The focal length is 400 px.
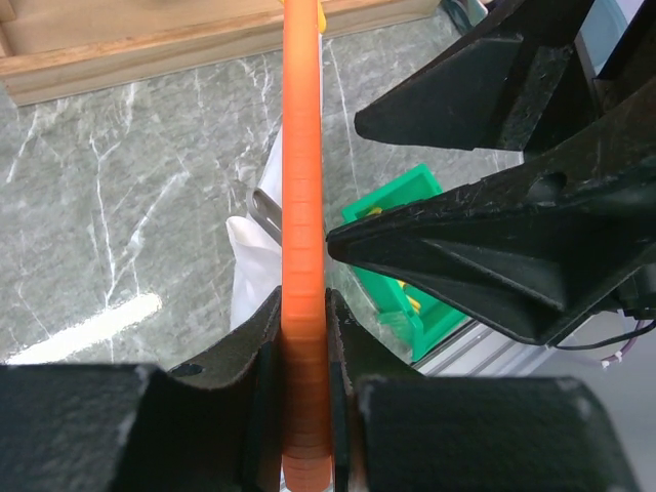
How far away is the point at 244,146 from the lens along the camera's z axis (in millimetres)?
473

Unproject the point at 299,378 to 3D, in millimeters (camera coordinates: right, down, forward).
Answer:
(-7, 33, 101)

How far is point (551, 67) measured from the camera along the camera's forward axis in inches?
5.91

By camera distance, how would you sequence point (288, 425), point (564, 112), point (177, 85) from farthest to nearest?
point (177, 85), point (564, 112), point (288, 425)

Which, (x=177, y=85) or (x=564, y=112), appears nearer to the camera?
(x=564, y=112)

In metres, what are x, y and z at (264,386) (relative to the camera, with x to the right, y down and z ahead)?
(-0.012, 0.028, 0.080)

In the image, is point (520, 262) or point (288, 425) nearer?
point (288, 425)

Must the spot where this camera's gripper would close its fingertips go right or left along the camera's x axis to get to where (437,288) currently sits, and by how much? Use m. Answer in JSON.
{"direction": "right", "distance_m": 0.045}

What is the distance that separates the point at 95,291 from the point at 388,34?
516mm

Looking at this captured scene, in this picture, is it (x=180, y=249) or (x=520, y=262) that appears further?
(x=180, y=249)

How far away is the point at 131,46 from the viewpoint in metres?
0.407

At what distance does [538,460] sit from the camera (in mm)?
30

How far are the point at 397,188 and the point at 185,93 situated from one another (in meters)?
0.271

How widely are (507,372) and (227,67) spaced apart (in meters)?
0.519

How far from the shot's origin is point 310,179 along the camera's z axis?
105 millimetres

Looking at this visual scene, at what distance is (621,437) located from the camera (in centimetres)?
51.6

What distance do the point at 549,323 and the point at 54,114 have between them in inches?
19.24

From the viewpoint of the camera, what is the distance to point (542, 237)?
112 millimetres

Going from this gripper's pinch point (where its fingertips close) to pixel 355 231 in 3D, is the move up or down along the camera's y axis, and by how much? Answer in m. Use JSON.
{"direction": "up", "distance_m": 0.024}

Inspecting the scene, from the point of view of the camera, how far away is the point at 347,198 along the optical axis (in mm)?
498

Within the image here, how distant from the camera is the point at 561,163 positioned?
0.306 feet

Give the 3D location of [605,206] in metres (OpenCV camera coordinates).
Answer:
(0.063, -0.010, 0.090)

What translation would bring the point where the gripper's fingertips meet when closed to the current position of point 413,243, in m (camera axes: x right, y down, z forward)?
(0.034, -0.019, -0.020)

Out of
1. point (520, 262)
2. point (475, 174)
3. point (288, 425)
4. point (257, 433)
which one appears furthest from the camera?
point (475, 174)

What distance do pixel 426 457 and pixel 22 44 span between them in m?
0.560

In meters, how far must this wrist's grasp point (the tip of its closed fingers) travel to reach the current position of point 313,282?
0.047

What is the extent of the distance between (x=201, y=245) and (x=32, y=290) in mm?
159
